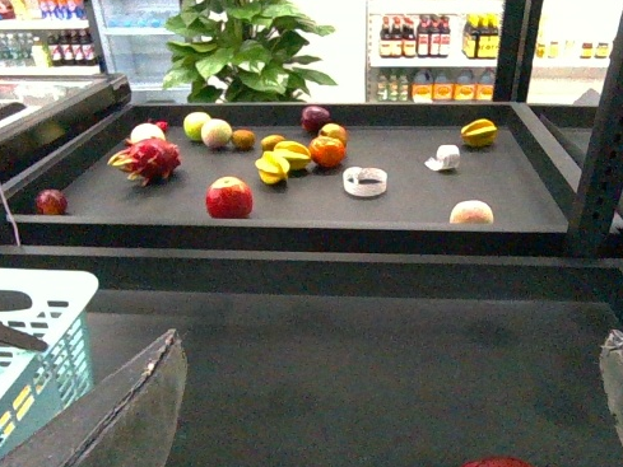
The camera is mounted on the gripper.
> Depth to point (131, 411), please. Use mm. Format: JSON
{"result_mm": 80}
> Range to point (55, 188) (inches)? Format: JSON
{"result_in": 47.9}
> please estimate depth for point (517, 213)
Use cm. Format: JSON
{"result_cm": 103.1}
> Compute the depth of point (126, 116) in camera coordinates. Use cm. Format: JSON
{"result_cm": 155.0}
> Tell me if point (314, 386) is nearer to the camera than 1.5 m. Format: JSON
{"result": true}
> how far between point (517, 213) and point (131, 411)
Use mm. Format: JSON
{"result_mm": 1057}
